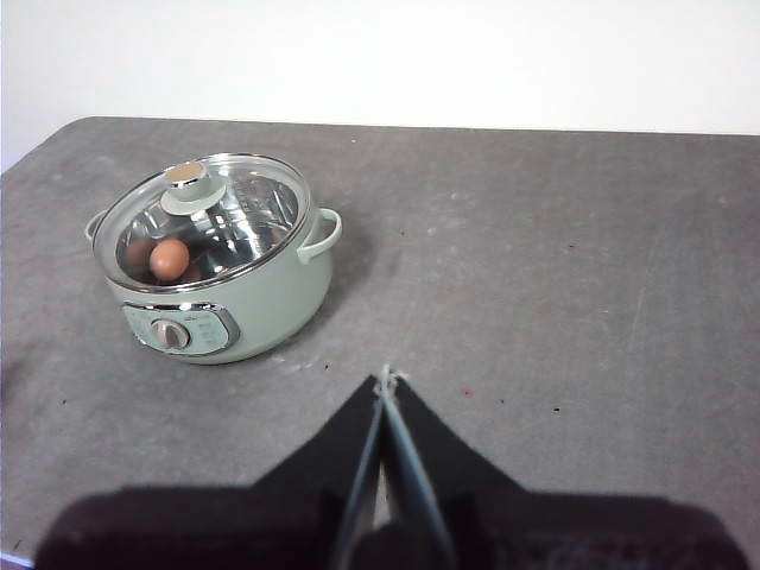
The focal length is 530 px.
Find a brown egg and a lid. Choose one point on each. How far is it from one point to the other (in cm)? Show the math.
Brown egg: at (170, 255), depth ≈ 62.9 cm
Lid: at (211, 216), depth ≈ 65.4 cm
Offset across the image ≈ 6.3 cm
Depth offset = 65.4 - 62.9 = 2.5 cm
Distance = √(offset across the image² + depth offset²) = √(6.3² + 2.5²) = 6.8 cm
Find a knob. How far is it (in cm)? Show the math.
Pixel: (170, 333)
Opposite edges: (153, 334), (189, 334)
Size in the image = 189 - 153 = 36 px
True size ≈ 3.7 cm
Depth = focal length × true size / size in the image = 530 × 3.7 / 36 = 54.5 cm
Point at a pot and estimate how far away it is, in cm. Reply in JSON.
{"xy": [211, 252], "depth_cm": 67.1}
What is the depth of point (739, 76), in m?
0.747
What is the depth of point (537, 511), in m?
0.056
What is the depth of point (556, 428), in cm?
51.2
